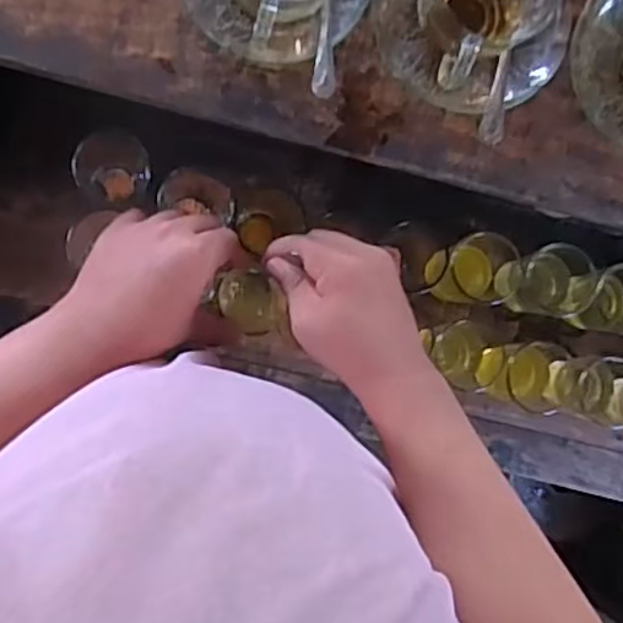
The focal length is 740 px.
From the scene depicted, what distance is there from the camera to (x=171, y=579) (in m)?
0.287

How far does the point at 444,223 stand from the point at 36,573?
51.7 centimetres

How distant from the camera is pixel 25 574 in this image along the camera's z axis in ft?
0.878

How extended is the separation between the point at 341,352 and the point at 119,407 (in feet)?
0.516

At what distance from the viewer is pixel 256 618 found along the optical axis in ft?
0.937

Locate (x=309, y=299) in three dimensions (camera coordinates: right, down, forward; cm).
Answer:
(-0.3, -0.8, 51.7)

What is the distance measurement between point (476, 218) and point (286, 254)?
0.236 meters

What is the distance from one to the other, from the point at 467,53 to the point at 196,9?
18.5 cm

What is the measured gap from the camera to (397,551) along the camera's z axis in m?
0.384

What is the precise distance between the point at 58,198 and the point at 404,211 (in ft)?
1.023

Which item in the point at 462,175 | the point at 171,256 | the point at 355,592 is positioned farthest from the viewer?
the point at 462,175

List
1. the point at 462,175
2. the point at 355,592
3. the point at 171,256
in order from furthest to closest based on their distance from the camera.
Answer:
the point at 462,175, the point at 171,256, the point at 355,592

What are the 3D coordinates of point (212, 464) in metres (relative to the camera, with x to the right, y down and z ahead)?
(-0.048, 0.073, 0.354)

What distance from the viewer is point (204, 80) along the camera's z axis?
20.45 inches

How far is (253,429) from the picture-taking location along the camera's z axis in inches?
15.60

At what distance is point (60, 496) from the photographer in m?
0.318

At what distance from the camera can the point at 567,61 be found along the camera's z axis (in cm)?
54.9

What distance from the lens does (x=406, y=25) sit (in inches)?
21.06

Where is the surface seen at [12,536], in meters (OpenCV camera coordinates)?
(-0.121, 0.091, 0.289)

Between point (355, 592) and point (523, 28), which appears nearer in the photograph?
point (355, 592)

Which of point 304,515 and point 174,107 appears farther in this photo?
point 174,107

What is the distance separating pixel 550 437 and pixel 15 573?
550 mm
